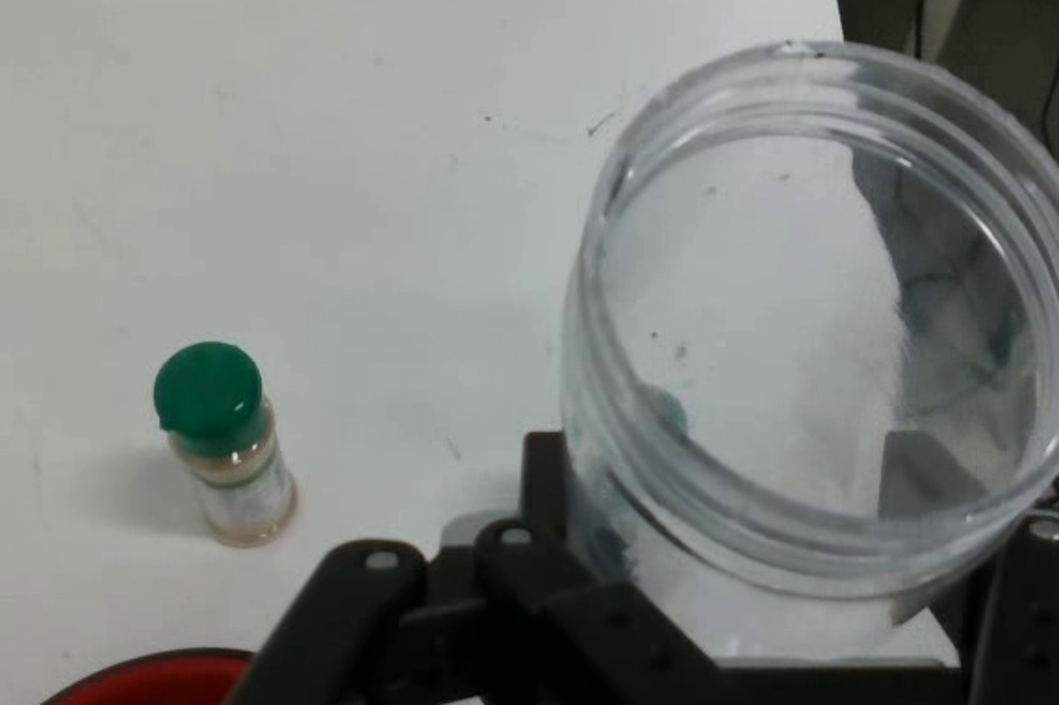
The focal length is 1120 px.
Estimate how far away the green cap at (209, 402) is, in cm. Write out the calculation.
True size ≈ 4.0 cm
Edge pixels: (200, 343), (217, 455)
Apparent size = √((217 - 200)² + (455 - 343)²) = 113 px
Distance = focal length · true size / apparent size = 1120 · 4.0 / 113 = 39.6 cm
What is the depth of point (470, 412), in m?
0.508
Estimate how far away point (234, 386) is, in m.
0.392
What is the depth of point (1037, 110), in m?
1.413
